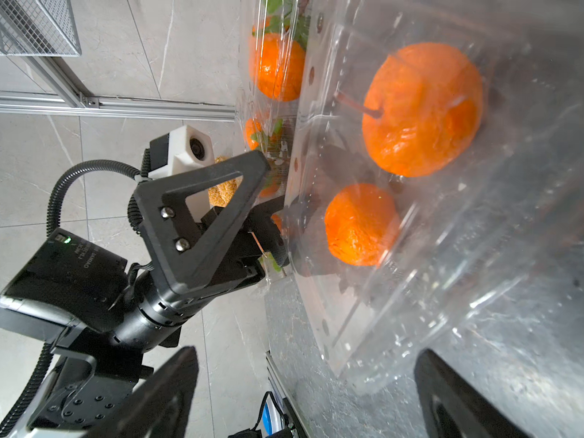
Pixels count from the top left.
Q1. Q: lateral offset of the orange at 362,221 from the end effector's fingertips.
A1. Right: 35 millimetres.

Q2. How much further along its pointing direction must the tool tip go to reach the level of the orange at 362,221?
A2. 86 millimetres.

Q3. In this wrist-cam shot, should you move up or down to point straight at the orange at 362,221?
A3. Up.

